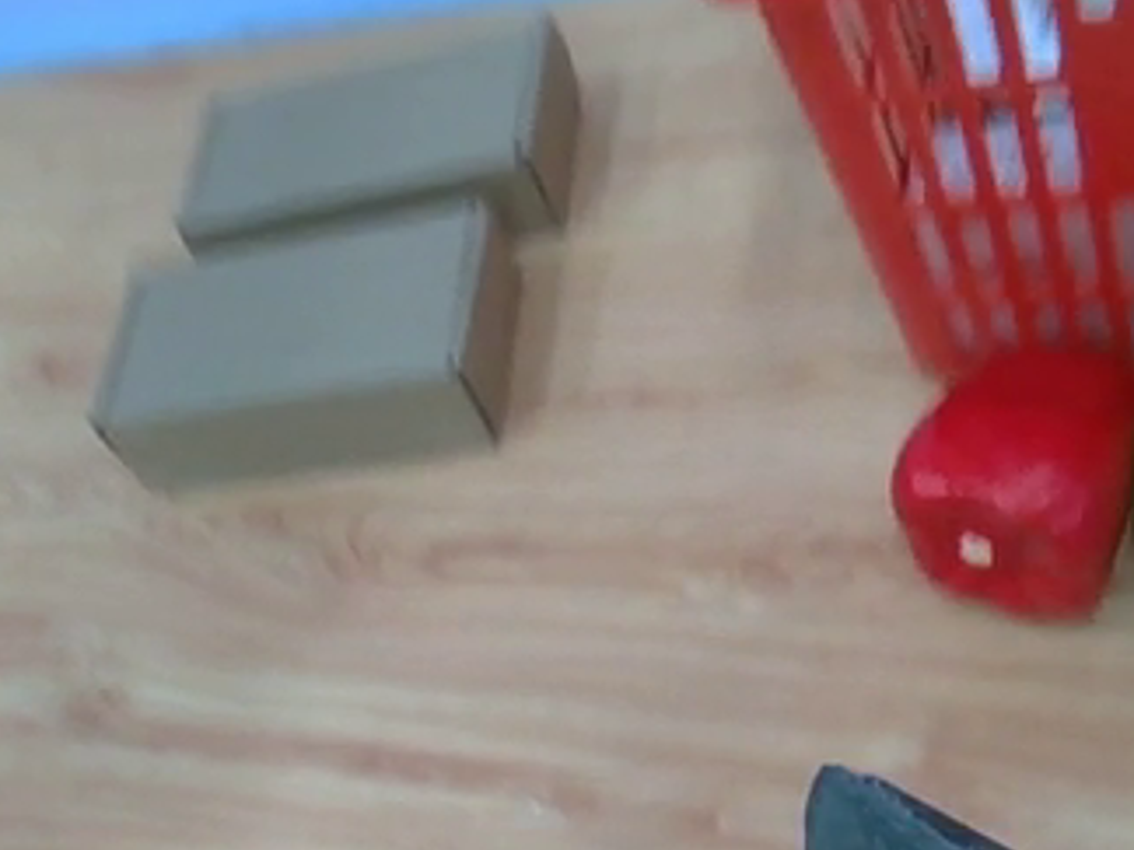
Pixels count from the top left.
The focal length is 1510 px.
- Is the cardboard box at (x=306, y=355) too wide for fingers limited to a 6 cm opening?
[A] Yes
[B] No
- A
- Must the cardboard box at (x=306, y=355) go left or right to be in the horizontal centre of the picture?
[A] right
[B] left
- A
